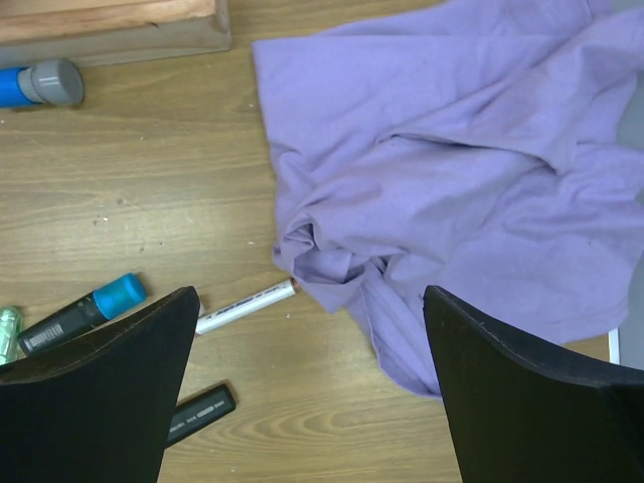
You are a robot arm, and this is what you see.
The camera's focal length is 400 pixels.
The off-center distance of the green highlighter from the gripper centerline is 24.7 cm to the left.
The forward distance from the fingertips along the approach axis to the blue cap located at (124, 294) is 8.9 cm.
The approach-axis offset between the TCP and the green highlighter is 7.9 cm.
The blue cap located at (124, 294) lies to the gripper's left.
